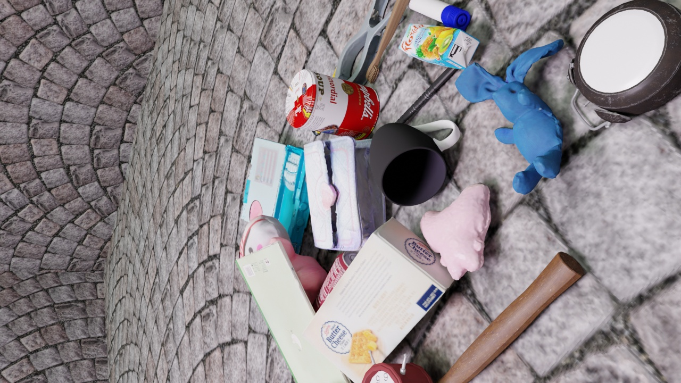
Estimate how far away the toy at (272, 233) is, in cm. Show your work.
Opposite edges: (246, 226), (317, 297)
Real size ≈ 16.7 cm
Size in the image = √((317 − 246)² + (297 − 226)²) = 100 px
Focal length ≈ 490 px
Distance = focal length × real size ÷ size in the image = 490 × 16.7 ÷ 100 = 81.8 cm
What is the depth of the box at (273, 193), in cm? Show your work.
Opposite edges: (255, 138), (299, 252)
Real size ≈ 23.6 cm
Size in the image = √((299 − 255)² + (252 − 138)²) = 122 px
Distance = focal length × real size ÷ size in the image = 490 × 23.6 ÷ 122 = 94.8 cm
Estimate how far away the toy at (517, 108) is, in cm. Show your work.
Opposite edges: (526, 51), (526, 194)
Real size ≈ 13.9 cm
Size in the image = 194 − 51 = 143 px
Distance = focal length × real size ÷ size in the image = 490 × 13.9 ÷ 143 = 47.6 cm
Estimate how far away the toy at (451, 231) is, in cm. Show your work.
Opposite edges: (459, 194), (458, 279)
Real size ≈ 9.4 cm
Size in the image = √((459 − 458)² + (279 − 194)²) = 85 px
Distance = focal length × real size ÷ size in the image = 490 × 9.4 ÷ 85 = 54.2 cm
